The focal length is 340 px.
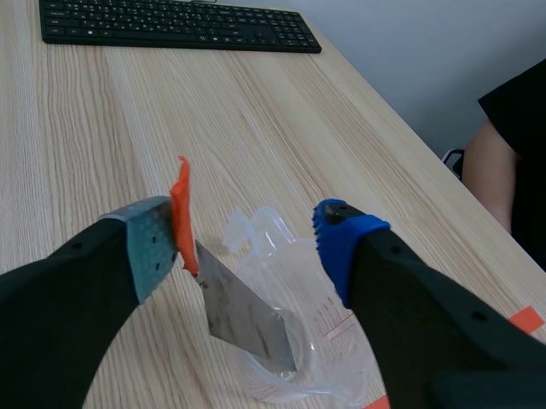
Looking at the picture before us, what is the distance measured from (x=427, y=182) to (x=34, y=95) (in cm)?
48.4

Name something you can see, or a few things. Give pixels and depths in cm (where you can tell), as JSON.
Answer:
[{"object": "clear beaker", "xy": [328, 342]}, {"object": "metal plate", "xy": [248, 319]}, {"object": "table", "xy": [86, 128], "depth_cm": 35.3}]

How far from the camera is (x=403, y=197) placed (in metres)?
0.414

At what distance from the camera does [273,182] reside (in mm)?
373

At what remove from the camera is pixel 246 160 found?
0.384 m

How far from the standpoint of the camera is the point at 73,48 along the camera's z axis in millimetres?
429

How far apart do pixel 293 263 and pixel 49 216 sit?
21.5cm

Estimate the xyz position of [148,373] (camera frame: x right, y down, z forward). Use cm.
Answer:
(-9.0, 11.9, 23.0)

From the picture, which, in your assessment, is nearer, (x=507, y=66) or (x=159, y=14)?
(x=159, y=14)

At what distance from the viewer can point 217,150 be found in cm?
38.2

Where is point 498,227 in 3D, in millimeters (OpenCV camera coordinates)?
(284, 31, 425)

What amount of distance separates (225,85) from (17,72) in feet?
0.795

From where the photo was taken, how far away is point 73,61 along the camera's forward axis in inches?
16.30

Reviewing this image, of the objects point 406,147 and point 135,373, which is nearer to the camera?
point 135,373

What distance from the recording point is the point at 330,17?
0.677 m

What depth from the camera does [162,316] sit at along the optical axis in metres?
0.256

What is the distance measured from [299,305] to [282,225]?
0.084m

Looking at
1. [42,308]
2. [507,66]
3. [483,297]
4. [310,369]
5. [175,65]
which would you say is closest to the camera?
[42,308]
